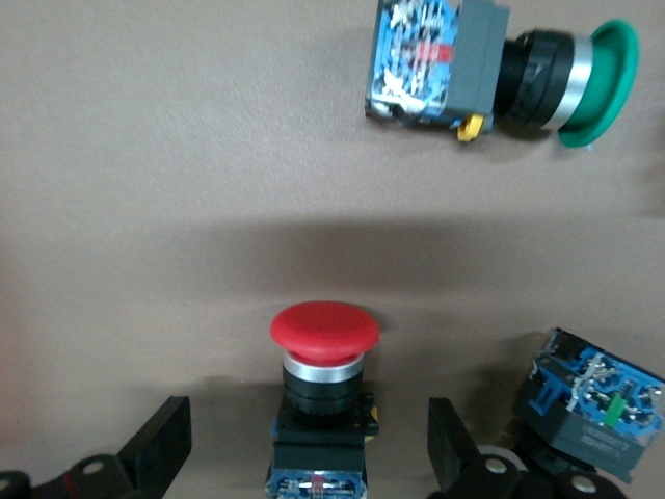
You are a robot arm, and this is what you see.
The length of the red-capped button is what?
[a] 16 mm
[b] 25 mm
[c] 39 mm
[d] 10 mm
c
